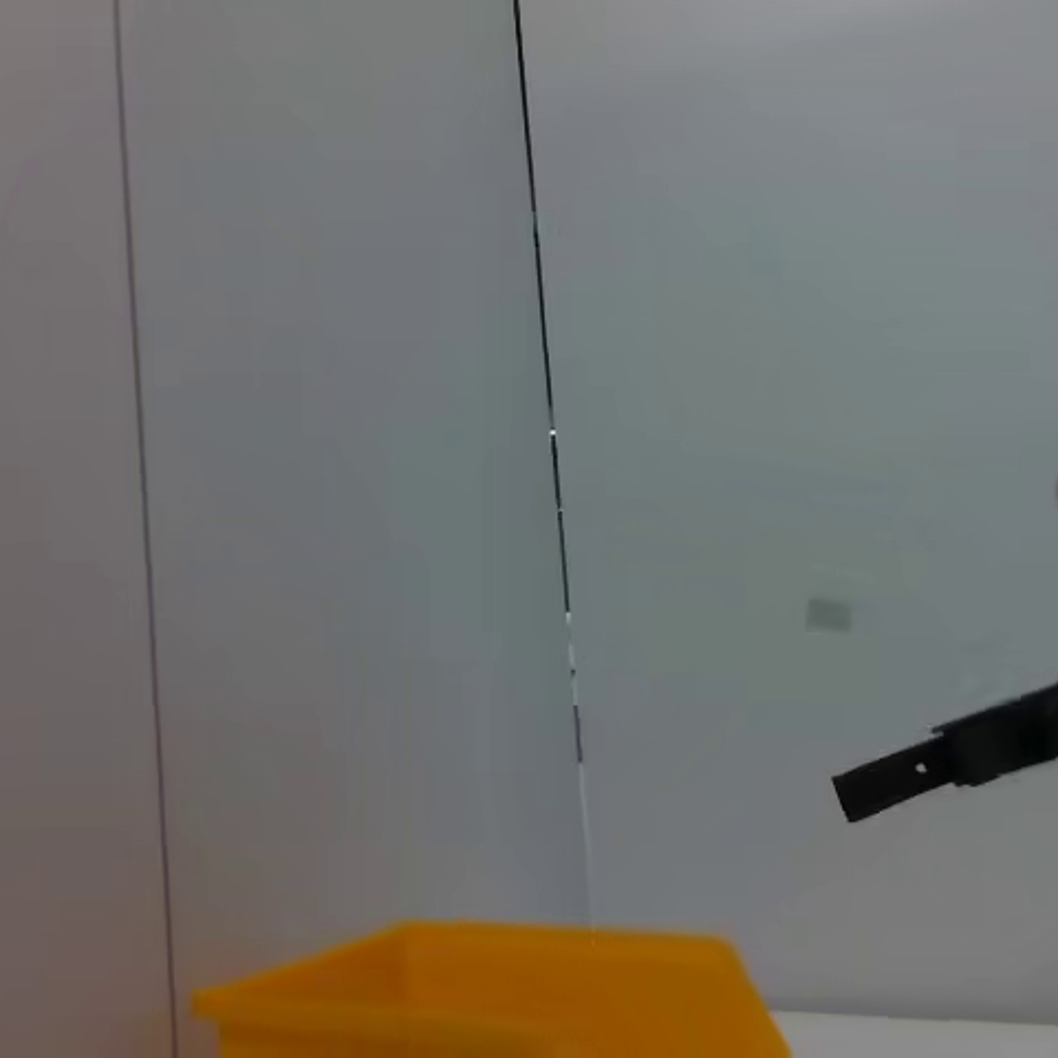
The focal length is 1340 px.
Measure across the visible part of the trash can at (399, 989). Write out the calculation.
True span ≈ 23.2 cm
Opposite edges: (203, 989), (754, 989)
Span in pixels = 754 − 203 = 551 px
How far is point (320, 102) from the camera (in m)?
0.81
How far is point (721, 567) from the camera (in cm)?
94.2
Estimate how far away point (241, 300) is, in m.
0.72
